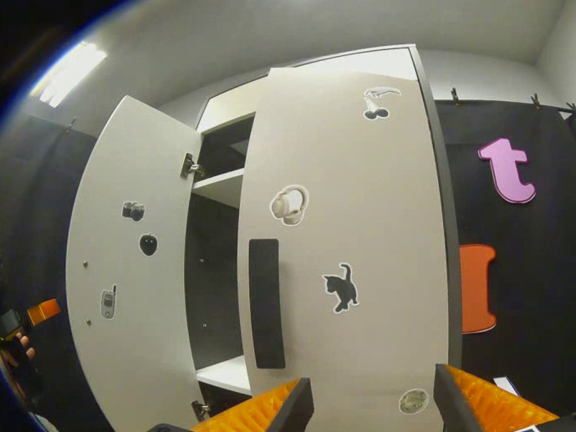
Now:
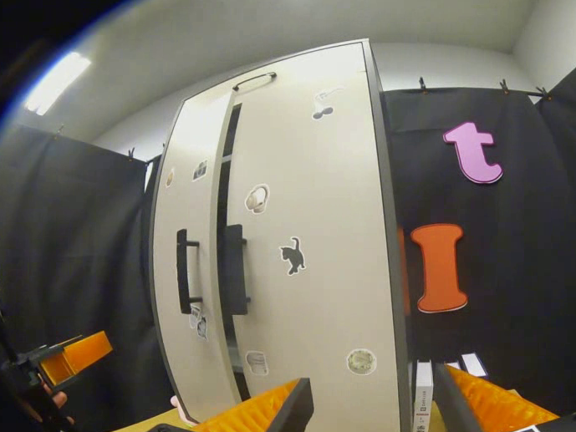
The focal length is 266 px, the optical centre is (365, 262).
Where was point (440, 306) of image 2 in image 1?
[471, 327]
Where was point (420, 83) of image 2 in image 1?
[453, 95]
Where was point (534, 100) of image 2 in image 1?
[564, 117]
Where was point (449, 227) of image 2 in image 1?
[482, 248]
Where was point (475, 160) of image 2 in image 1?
[509, 178]
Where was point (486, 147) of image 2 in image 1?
[519, 165]
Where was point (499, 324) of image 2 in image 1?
[525, 346]
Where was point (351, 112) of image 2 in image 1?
[408, 124]
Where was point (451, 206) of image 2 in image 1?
[485, 226]
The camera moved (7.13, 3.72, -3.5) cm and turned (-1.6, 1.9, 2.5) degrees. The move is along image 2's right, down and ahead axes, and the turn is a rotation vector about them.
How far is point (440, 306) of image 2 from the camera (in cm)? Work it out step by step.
Match in image 1: (471, 327)
Lens distortion: too large to triangulate
Depth by eye ≈ 83.1 cm
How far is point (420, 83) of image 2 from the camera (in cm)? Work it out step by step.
Match in image 1: (453, 95)
Lens distortion: too large to triangulate
Depth by eye ≈ 91.9 cm
